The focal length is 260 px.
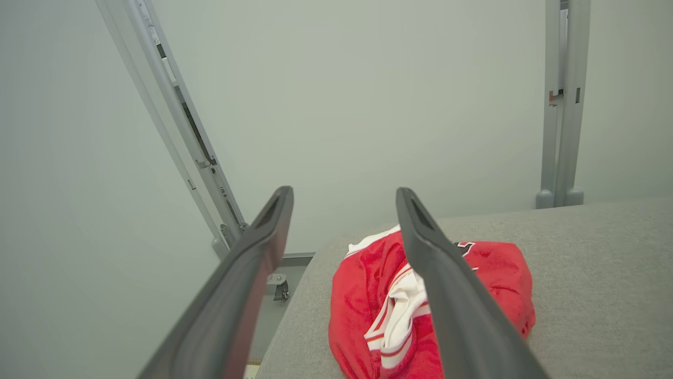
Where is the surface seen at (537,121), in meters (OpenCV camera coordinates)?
(0.489, -0.145, 0.616)

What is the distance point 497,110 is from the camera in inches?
24.78

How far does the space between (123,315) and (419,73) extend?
919 millimetres

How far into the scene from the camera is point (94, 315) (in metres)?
0.515

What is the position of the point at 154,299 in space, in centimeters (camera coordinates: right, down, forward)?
(-48.4, 31.4, 65.9)

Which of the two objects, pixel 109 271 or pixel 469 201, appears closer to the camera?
pixel 109 271

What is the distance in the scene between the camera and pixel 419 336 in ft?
0.801

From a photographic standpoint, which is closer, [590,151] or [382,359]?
[382,359]

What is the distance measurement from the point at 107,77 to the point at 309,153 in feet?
1.829

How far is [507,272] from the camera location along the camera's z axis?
0.781 ft

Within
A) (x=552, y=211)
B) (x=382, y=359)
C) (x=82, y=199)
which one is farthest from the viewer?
(x=82, y=199)

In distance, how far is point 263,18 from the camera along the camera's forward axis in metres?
0.679

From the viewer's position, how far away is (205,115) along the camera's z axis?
0.851 metres

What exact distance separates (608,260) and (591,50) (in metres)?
0.497

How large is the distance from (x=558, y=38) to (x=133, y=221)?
3.587 ft

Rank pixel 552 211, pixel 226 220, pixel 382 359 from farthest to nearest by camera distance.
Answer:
pixel 226 220, pixel 552 211, pixel 382 359

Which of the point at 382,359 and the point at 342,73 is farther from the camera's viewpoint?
the point at 342,73

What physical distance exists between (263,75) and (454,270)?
31.18 inches

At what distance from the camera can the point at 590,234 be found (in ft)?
1.110

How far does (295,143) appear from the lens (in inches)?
32.01

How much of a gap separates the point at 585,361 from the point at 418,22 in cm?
65.8

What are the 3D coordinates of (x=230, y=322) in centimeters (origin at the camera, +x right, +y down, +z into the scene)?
(-2.5, 3.4, 6.0)

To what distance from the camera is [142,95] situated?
711mm
